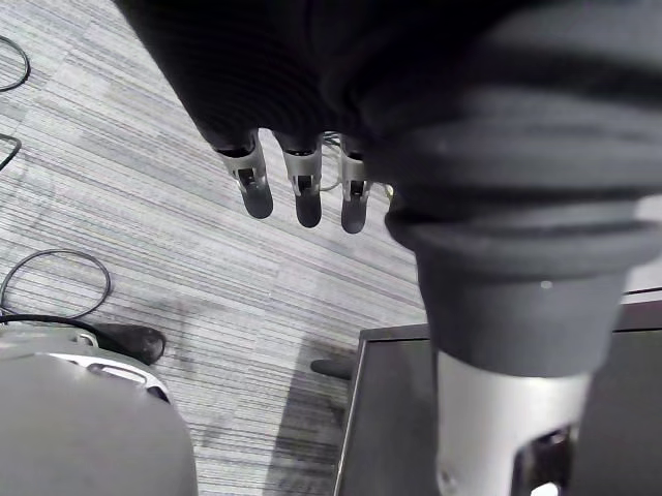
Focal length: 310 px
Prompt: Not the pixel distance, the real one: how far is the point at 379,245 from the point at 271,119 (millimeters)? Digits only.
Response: 678

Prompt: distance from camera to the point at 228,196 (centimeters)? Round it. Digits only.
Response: 61

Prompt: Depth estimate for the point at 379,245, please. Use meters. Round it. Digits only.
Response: 0.75

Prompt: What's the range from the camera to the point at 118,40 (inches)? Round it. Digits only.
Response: 22

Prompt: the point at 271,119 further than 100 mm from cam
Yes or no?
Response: No.

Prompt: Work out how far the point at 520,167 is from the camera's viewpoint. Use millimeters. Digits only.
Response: 45

